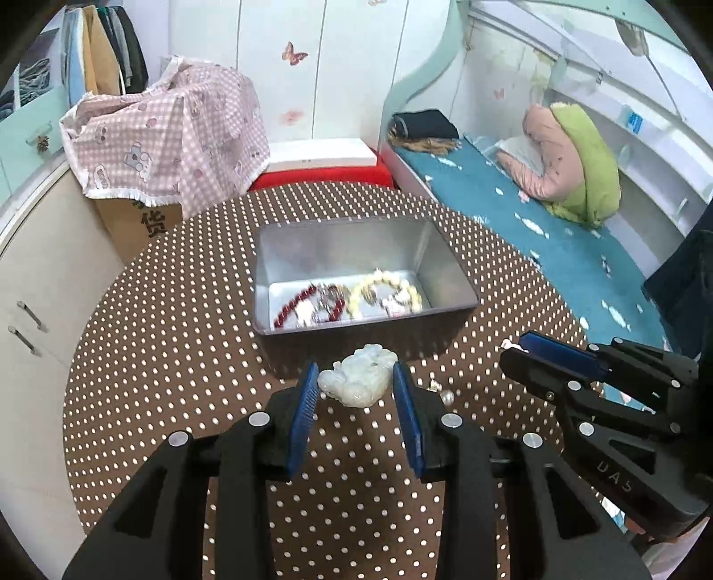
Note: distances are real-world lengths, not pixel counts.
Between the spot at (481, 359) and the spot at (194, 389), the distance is 24.2 cm.
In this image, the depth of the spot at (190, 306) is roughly 22.7 cm.
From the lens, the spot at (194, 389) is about 18.0 cm away.
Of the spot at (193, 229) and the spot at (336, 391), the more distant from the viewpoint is the spot at (193, 229).
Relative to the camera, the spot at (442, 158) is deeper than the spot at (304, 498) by 106.0 cm.
